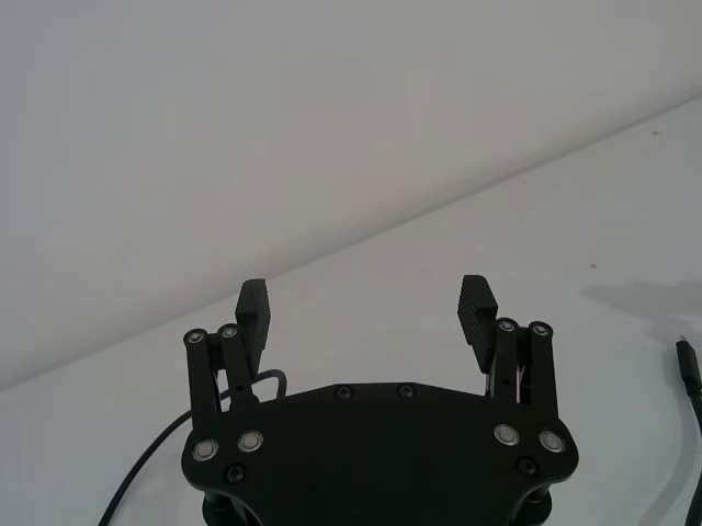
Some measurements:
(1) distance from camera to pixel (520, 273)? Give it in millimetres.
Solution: roughly 442 millimetres
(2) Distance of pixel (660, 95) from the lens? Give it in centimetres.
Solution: roughly 64.5 centimetres
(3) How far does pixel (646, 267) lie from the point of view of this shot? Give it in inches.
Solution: roughly 16.3 inches
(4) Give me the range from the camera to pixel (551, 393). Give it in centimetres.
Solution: roughly 12.8 centimetres
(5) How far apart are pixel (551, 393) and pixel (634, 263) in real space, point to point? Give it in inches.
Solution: roughly 14.7 inches
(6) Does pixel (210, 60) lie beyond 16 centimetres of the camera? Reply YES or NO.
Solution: YES
